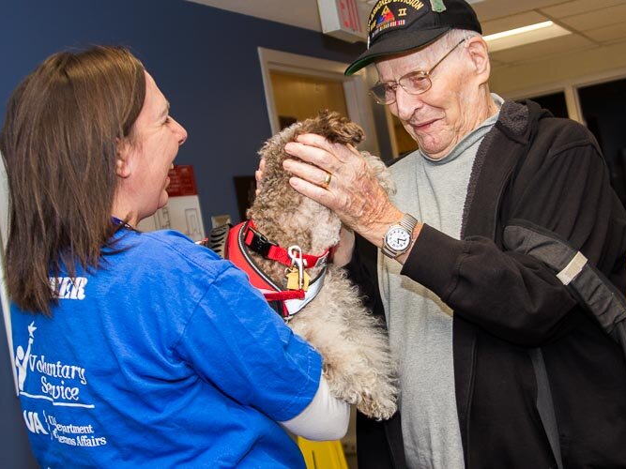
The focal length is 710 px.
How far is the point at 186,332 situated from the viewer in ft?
3.51

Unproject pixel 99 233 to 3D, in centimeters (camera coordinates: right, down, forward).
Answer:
(-33, 0, 110)

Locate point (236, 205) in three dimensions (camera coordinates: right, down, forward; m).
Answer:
(-0.48, -0.18, 4.49)

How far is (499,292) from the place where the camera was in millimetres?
1366

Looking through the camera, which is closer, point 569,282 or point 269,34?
point 569,282

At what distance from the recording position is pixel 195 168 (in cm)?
421

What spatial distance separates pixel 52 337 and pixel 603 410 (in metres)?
1.08

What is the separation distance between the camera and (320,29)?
18.8 feet

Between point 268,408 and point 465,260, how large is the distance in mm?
487

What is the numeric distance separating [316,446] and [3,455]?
154cm

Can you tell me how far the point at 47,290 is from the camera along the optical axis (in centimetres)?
111

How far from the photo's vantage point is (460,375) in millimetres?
1507

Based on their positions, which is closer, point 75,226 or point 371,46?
point 75,226

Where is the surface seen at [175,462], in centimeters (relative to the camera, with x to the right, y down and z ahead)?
(-21, 35, 110)

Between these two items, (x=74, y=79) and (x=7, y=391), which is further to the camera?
(x=7, y=391)

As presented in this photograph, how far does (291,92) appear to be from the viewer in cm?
591

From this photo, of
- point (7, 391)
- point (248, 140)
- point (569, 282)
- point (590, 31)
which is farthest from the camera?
point (590, 31)

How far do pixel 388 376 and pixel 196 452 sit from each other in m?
0.69

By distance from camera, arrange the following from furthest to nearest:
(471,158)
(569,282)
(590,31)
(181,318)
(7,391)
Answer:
1. (590,31)
2. (7,391)
3. (471,158)
4. (569,282)
5. (181,318)

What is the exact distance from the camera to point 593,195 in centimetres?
150

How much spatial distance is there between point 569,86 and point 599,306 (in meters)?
8.09

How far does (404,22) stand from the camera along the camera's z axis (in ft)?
5.71

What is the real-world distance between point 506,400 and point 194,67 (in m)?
3.36
